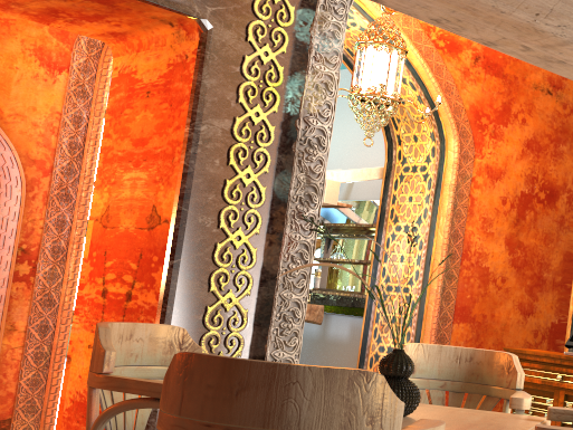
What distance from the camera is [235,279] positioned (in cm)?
559

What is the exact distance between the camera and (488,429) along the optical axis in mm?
3222

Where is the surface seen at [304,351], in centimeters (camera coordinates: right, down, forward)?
(27, 182, 1333)

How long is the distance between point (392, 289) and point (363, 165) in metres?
2.43

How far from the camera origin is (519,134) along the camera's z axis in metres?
11.0

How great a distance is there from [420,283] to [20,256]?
158 inches

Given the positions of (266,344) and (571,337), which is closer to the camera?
(266,344)

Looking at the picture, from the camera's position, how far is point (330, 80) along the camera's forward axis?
18.9 ft

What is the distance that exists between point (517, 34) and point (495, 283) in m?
7.41

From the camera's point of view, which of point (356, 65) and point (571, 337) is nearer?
point (571, 337)

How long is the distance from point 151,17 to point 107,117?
3.12 feet

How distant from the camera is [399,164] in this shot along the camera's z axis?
36.8ft

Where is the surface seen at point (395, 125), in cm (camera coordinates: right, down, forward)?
(120, -103, 1120)

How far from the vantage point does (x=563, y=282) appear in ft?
37.6

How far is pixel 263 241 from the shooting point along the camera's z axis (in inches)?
224

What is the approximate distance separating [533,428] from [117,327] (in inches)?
62.7

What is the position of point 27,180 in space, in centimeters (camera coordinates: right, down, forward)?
(-186, -25, 837)

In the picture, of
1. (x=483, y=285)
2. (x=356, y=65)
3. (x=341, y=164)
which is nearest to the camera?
(x=356, y=65)

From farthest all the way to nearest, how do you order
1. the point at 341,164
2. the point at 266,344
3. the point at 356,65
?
the point at 341,164 → the point at 356,65 → the point at 266,344

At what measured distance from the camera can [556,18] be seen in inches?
141

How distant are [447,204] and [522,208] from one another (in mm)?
1194

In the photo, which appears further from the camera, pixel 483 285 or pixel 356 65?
pixel 483 285

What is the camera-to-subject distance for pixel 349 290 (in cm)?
1259
